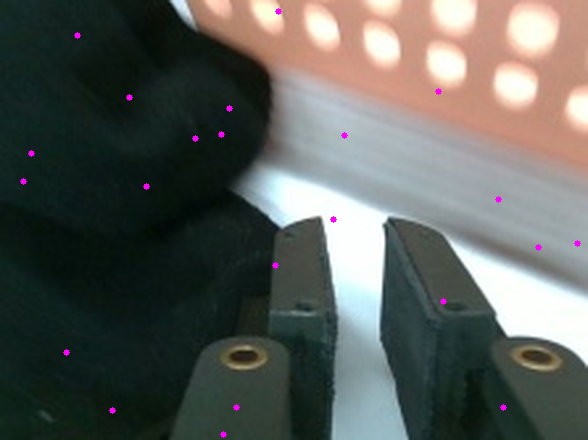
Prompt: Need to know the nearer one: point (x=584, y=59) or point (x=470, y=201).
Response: point (x=584, y=59)

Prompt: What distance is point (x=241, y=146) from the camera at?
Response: approximately 12.9 centimeters

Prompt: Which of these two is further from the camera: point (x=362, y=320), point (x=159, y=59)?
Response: point (x=159, y=59)

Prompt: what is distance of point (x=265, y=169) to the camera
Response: approximately 13.4 centimeters

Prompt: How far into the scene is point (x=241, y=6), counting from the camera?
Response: approximately 13.9 centimeters

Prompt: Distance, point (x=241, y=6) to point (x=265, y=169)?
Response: approximately 4.1 centimeters

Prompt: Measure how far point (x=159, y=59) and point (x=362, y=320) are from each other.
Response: approximately 8.1 centimeters

